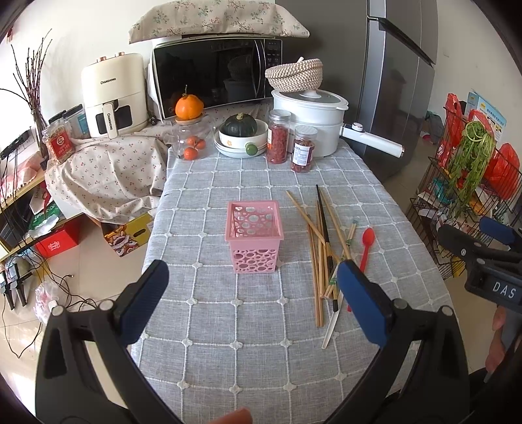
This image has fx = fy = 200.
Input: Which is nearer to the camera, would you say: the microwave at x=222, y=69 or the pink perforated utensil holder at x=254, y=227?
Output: the pink perforated utensil holder
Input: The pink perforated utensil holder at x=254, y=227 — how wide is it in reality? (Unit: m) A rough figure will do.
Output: 0.08 meters
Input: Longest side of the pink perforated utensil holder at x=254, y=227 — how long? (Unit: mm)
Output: 113 millimeters
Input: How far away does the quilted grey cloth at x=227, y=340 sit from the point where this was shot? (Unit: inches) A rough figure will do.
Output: 9 inches
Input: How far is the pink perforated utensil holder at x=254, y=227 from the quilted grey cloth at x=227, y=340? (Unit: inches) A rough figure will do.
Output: 7 inches
